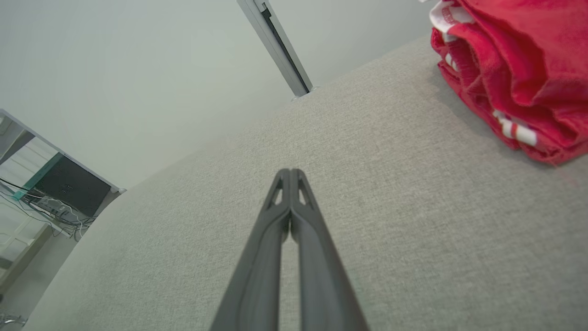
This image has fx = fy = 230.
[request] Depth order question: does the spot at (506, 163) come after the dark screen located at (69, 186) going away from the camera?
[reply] no
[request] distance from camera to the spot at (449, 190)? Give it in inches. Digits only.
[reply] 6.4
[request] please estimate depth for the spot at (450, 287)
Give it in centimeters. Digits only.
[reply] 12.8
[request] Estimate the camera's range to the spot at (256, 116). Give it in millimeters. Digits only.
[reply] 779
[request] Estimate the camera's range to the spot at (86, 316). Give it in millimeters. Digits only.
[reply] 289
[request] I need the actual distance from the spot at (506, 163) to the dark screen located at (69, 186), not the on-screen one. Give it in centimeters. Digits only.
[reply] 237.9
